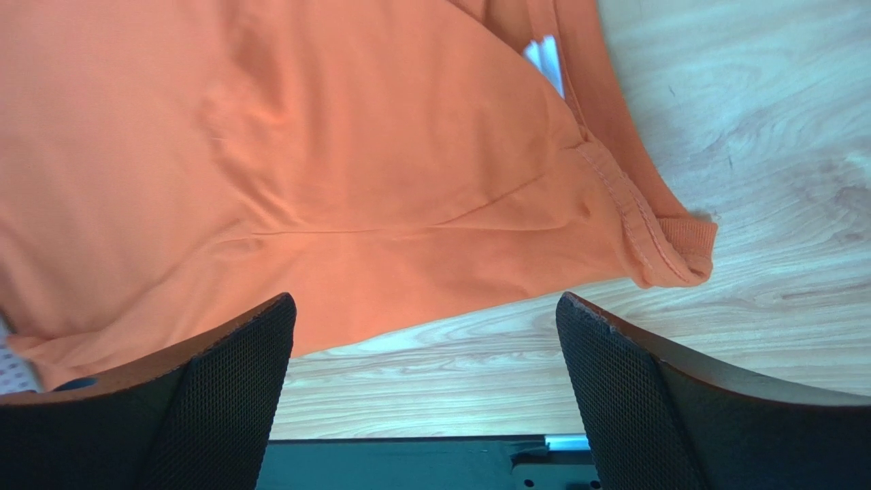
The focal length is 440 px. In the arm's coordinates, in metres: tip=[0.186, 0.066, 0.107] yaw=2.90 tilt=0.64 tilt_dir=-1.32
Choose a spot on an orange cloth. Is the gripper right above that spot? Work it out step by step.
Orange cloth: pixel (328, 150)
Going straight down, the gripper lands at: (492, 218)
Offset right in the picture ≈ -0.100 m
Offset up in the picture ≈ 0.033 m
Picture right, in the arm's axes = (cos(yaw), sin(yaw)) = (cos(2.90), sin(2.90)) = (-0.971, 0.239)
Picture up, in the arm's axes = (-sin(yaw), cos(yaw)) = (-0.239, -0.971)
Move = offset right × picture right + offset up × picture up = -0.100 × (-0.971, 0.239) + 0.033 × (-0.239, -0.971) = (0.089, -0.056) m
Target = tip + move = (0.186, 0.066) + (0.089, -0.056) = (0.275, 0.010) m
Distance to move = √(0.089² + (-0.056)²) = 0.105 m
Lined up (within 0.02 m)? 0.105 ≥ 0.02, so no
